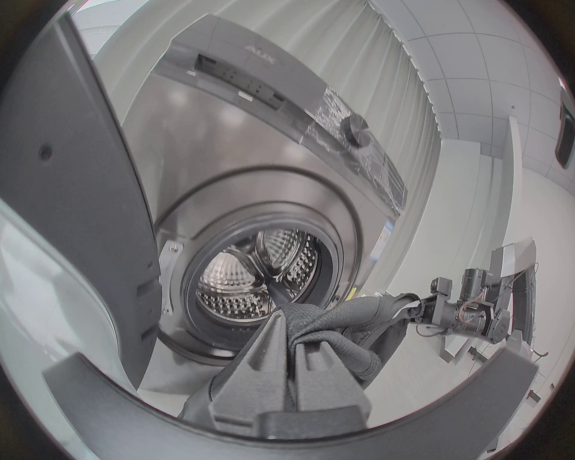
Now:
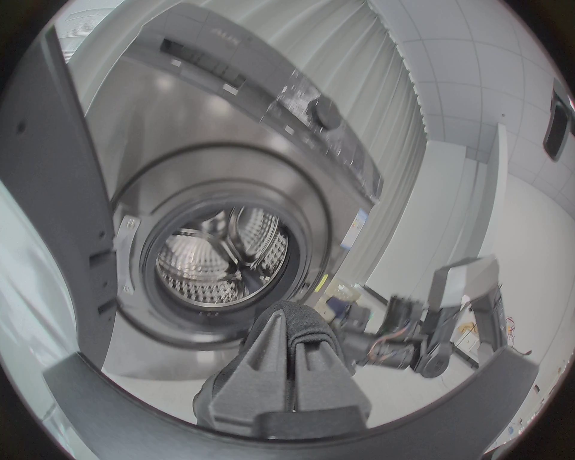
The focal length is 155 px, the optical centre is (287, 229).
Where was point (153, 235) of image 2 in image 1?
[197, 260]
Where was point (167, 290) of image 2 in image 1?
[204, 309]
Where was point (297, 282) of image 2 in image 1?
[328, 296]
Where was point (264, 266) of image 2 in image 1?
[290, 278]
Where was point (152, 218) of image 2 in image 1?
[195, 243]
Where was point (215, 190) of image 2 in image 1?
[257, 214]
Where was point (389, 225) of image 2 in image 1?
[408, 230]
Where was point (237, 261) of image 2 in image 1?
[264, 275]
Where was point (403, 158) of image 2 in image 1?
[419, 160]
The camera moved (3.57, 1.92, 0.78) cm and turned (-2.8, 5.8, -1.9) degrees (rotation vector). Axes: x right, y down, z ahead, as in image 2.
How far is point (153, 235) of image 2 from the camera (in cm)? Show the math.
In image 1: (197, 260)
Lens distortion: too large to triangulate
Depth ≈ 16.8 cm
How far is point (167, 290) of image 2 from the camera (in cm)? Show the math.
In image 1: (204, 309)
Lens distortion: too large to triangulate
Depth ≈ 25.8 cm
